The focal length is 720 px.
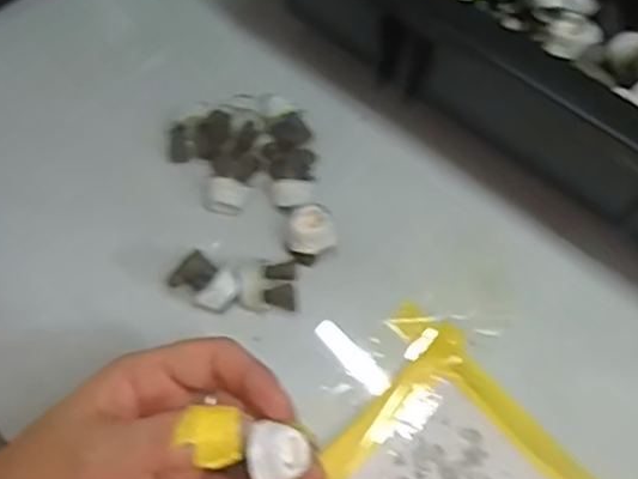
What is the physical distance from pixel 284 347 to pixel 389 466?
2.67 inches

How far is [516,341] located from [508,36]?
0.473ft

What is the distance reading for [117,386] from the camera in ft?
0.923

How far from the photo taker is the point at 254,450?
0.862ft

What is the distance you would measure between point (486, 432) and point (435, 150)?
5.15 inches

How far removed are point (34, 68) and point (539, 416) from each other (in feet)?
1.169

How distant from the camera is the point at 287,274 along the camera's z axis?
0.337m

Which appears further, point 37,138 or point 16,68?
point 37,138

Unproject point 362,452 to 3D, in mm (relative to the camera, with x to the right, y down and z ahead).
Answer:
(18, 89, 314)

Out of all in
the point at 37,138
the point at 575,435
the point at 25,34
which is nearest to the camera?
the point at 575,435

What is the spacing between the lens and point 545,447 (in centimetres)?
31.6

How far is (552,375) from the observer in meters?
0.330

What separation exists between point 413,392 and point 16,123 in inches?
12.58

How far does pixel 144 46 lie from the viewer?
493mm

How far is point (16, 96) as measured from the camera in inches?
18.09

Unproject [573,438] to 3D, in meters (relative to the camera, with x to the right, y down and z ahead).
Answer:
(0.111, 0.086, 0.320)

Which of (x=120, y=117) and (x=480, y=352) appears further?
(x=120, y=117)

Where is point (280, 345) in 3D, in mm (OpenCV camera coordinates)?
(-17, 47, 332)

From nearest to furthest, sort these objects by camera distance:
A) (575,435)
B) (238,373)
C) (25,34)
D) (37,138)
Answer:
(238,373) → (575,435) → (25,34) → (37,138)

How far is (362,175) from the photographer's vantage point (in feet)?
1.133

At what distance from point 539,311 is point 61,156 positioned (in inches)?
13.59

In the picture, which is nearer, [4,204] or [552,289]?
[552,289]

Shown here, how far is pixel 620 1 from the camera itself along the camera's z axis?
0.349m
